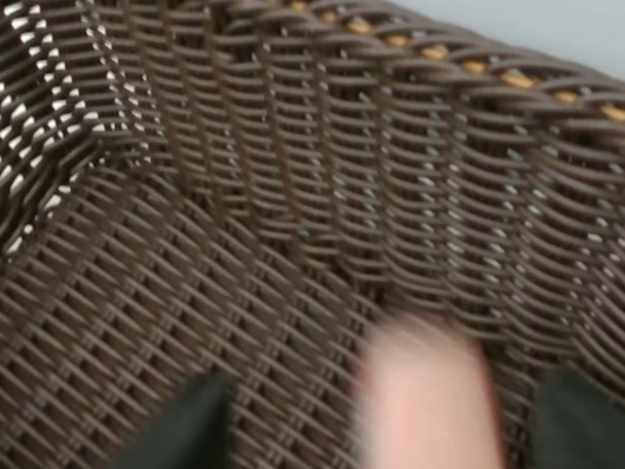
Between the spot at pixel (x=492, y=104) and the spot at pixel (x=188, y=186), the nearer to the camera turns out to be the spot at pixel (x=492, y=104).
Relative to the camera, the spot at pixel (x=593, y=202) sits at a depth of 191mm.
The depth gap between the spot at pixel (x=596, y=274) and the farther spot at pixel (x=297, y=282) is 83mm.
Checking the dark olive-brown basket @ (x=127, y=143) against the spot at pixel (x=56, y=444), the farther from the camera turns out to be the dark olive-brown basket @ (x=127, y=143).
